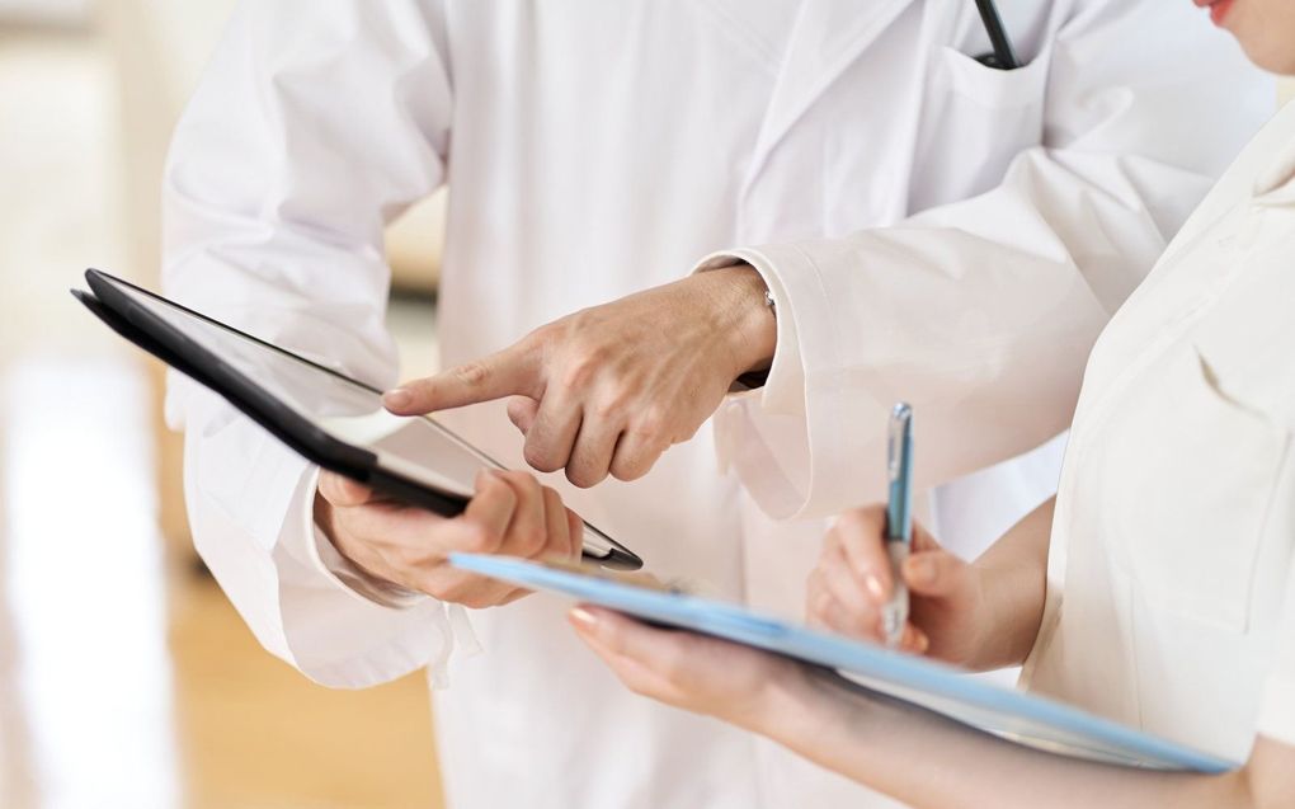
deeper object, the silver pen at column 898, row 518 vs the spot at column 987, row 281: the spot at column 987, row 281
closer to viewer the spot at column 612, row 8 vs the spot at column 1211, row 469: the spot at column 1211, row 469
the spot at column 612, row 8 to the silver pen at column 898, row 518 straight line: 536 millimetres
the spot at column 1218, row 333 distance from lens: 1099 millimetres
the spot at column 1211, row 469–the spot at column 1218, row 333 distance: 73 millimetres
